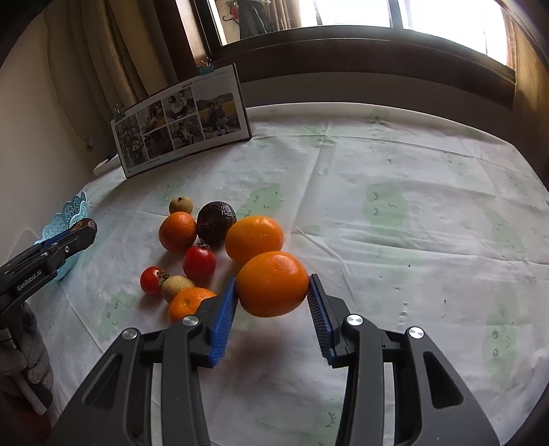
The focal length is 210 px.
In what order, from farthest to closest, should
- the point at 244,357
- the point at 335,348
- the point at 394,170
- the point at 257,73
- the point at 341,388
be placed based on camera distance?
the point at 257,73 → the point at 394,170 → the point at 244,357 → the point at 341,388 → the point at 335,348

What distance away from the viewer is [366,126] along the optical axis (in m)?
0.293

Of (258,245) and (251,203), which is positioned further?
(251,203)

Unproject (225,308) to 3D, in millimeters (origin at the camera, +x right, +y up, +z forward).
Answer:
(-21, -38, 90)

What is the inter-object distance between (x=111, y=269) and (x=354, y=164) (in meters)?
0.319

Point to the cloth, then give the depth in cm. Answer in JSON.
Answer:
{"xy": [395, 240], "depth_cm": 14.9}

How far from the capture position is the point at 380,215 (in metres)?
0.170

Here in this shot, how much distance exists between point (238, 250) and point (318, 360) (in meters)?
0.093

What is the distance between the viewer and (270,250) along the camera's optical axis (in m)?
0.148

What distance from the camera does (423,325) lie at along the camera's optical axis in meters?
0.100

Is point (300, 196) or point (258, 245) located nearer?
point (258, 245)

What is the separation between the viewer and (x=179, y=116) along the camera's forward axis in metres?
0.315

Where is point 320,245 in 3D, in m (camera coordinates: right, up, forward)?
(0.037, -0.015, 0.164)

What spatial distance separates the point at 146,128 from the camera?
32.4 centimetres

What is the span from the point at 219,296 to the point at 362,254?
0.358 ft

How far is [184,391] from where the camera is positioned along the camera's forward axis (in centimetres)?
4.1

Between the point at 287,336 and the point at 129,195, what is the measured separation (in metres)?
0.352

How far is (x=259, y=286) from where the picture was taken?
0.336 feet
